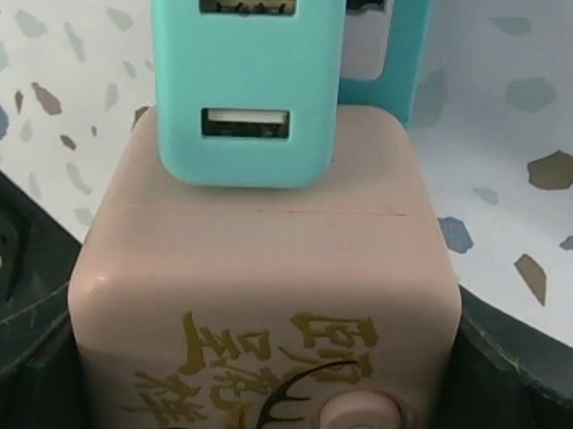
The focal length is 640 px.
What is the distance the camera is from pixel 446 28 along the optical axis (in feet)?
0.629

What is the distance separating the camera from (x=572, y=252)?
20.0 cm

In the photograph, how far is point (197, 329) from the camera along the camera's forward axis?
0.090 metres

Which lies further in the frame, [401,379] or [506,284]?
[506,284]

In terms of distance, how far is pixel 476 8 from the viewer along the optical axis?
185 mm

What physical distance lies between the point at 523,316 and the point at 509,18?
0.326 feet

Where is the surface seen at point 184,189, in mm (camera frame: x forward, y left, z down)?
(101, 16, -4)

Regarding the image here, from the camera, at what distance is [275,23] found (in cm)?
8.1

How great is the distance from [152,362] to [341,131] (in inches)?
2.11

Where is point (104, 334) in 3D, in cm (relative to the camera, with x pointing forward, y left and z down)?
(9.2, 2.6, 1.7)

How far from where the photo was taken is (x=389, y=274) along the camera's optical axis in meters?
0.089

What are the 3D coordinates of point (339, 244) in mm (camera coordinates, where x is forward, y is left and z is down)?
(92, -8, 4)

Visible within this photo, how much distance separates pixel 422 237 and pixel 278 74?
0.033 m

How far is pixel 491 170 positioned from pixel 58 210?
22.5cm

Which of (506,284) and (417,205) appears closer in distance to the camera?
(417,205)

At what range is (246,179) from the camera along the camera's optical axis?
0.095 meters

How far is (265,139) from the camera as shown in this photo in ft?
0.297

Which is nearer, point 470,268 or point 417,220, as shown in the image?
point 417,220

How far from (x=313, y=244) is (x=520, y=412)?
0.035 meters

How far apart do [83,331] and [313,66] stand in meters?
0.050

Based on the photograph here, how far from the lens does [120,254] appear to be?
0.292 feet
